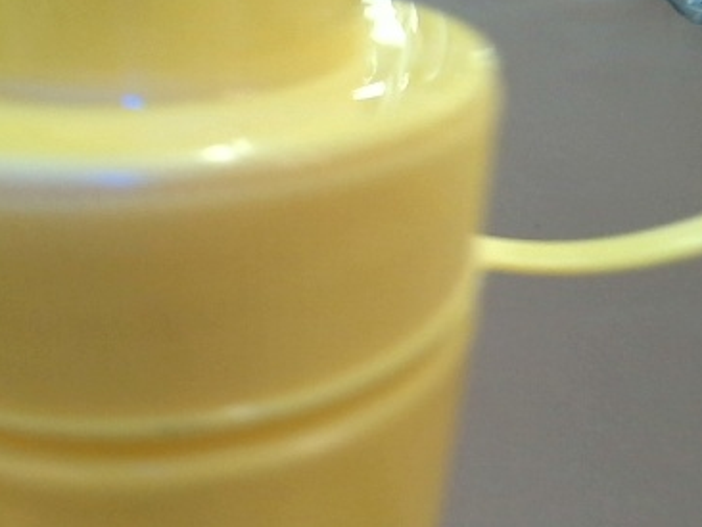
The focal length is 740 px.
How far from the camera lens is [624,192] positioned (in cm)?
39.8

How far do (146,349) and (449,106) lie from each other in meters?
0.18

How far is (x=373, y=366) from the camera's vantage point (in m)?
0.12

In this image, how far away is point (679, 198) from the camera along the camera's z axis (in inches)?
15.44

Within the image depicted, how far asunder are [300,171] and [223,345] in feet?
0.09

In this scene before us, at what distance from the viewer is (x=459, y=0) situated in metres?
0.71

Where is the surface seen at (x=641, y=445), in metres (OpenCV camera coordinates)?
(0.095, 0.060, 0.245)

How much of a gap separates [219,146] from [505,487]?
168mm

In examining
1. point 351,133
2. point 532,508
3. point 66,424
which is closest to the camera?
point 66,424

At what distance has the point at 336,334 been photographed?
0.366 feet

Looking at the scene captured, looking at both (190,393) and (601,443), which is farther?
(601,443)

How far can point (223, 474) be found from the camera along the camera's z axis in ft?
0.32

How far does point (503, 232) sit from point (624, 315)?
7.6 cm

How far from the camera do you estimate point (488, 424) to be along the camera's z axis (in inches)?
9.92

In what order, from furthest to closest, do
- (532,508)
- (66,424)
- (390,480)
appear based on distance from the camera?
(532,508), (390,480), (66,424)

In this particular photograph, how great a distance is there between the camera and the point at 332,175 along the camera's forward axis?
0.11m

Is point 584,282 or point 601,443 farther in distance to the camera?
point 584,282

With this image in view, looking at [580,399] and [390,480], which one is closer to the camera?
[390,480]

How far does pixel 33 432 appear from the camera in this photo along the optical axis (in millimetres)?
89

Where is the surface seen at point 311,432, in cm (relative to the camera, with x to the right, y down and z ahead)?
(-0.6, 2.5, 10.9)

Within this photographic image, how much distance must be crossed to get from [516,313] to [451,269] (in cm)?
13.6

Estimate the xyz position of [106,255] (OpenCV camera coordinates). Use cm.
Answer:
(-2.8, -0.1, 8.5)

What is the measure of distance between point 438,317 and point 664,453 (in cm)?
12.7
